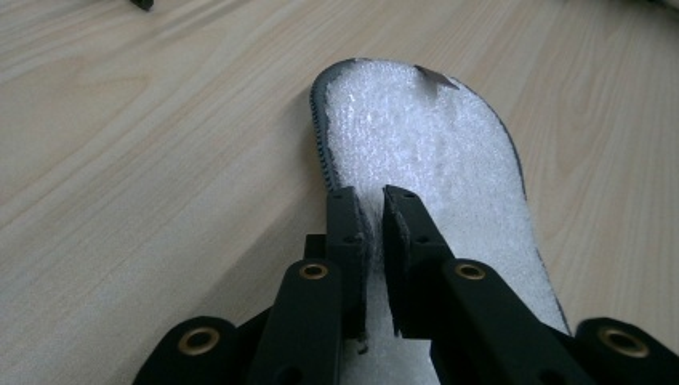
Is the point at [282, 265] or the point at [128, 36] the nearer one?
The point at [282, 265] is nearer.
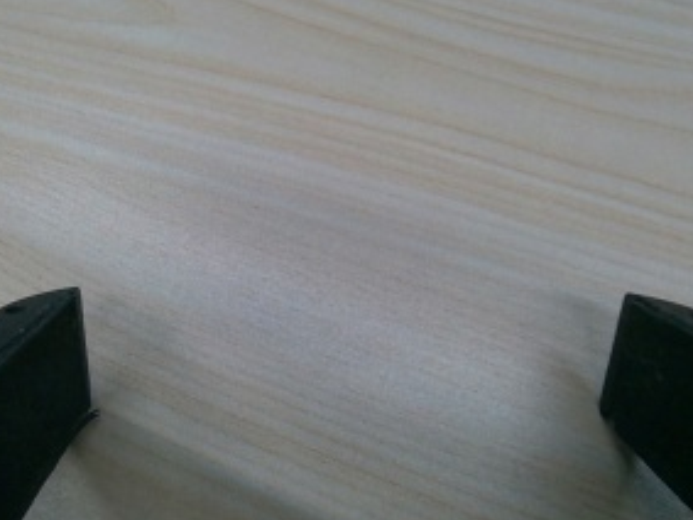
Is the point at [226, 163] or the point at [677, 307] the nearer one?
The point at [677, 307] is nearer.
